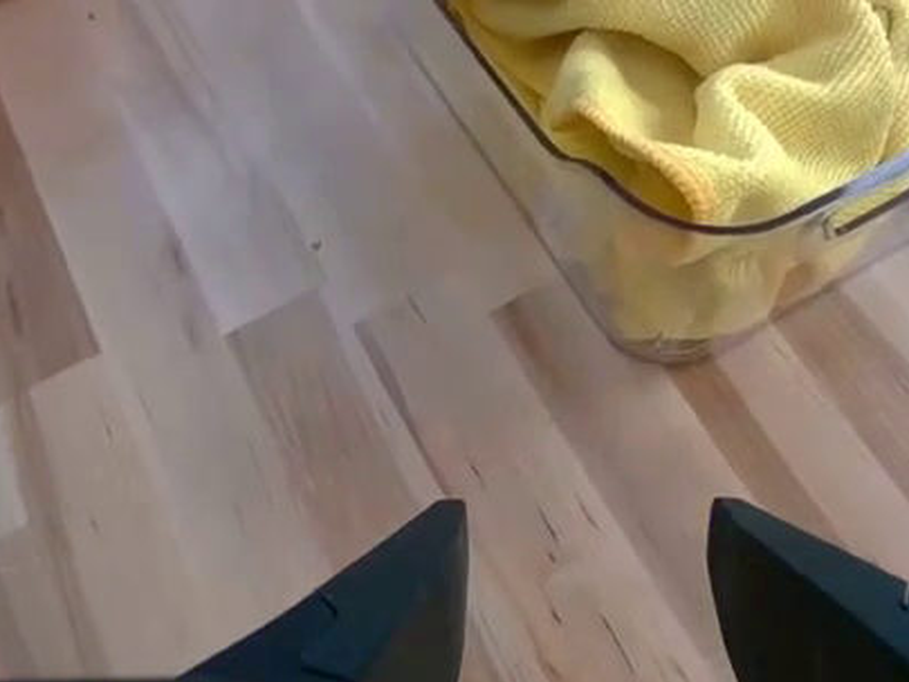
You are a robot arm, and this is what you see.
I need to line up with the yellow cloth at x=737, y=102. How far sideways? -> It's 0.040 meters right.
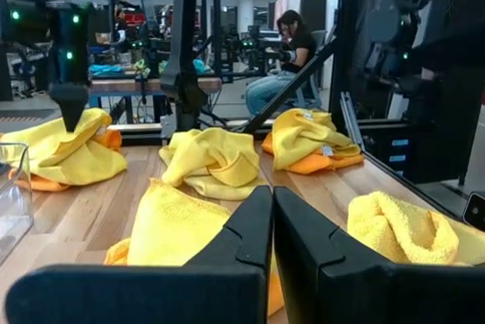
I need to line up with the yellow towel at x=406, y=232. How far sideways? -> It's 0.164 meters right.
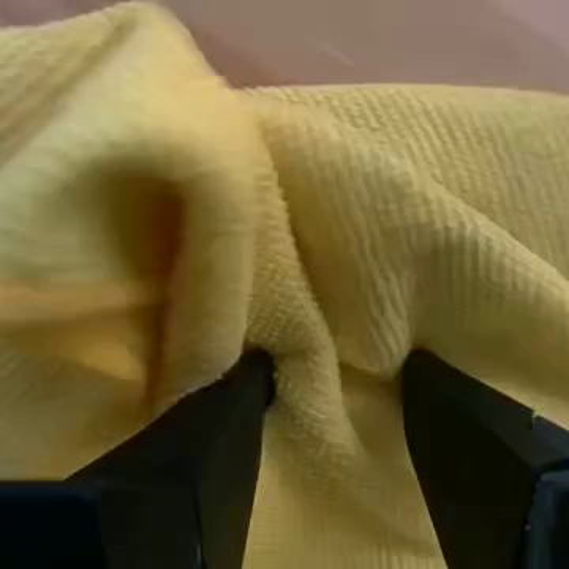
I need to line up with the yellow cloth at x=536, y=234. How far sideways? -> It's 0.038 meters right.
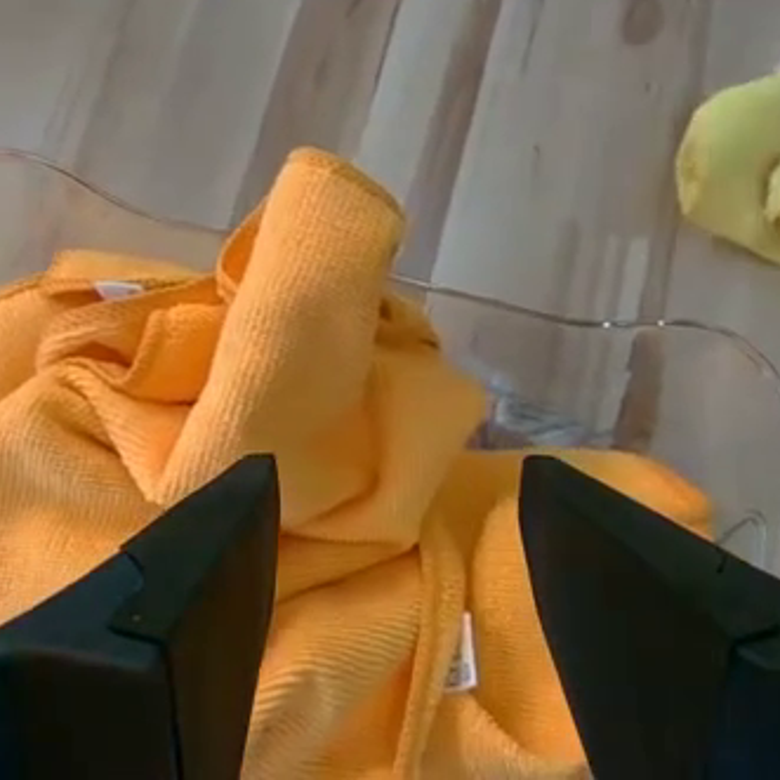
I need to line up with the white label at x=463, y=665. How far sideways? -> It's 0.026 meters right.
